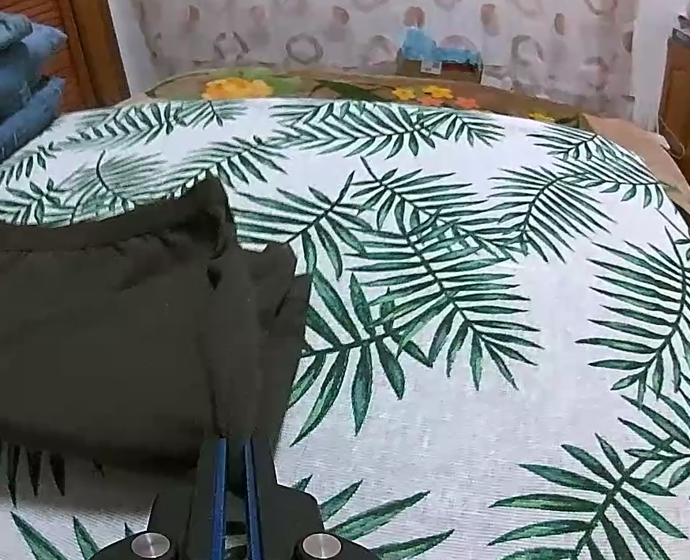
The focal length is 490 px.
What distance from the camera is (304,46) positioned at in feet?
6.269

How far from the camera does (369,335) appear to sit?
0.188 metres

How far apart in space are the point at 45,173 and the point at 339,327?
11.06 inches

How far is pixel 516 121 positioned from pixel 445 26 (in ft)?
5.523

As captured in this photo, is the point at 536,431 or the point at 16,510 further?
the point at 536,431

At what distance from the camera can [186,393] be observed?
0.442 ft

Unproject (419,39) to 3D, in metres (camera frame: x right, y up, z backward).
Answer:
(0.340, 0.954, -1.776)

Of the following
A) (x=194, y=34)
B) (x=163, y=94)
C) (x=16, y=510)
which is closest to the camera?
(x=16, y=510)

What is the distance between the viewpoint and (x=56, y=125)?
16.25 inches

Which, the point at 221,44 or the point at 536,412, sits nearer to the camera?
the point at 536,412

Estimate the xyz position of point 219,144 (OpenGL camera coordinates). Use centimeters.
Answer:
(-8.5, 9.7, -33.0)

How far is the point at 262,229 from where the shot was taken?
0.244 metres

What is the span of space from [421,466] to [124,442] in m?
0.090

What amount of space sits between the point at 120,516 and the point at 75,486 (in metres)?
0.021

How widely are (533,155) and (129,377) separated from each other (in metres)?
0.296

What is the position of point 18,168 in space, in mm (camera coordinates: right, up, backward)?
(-267, 103, -338)

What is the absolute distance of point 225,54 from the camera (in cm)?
198.5

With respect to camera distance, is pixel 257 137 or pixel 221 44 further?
pixel 221 44

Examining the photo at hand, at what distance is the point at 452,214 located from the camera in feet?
0.840

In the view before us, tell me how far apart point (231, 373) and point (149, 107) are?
0.348 metres

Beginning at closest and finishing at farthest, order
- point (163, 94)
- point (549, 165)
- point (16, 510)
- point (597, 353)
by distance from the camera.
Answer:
1. point (16, 510)
2. point (597, 353)
3. point (549, 165)
4. point (163, 94)

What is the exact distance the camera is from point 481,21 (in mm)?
1708

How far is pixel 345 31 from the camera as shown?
184.6 centimetres
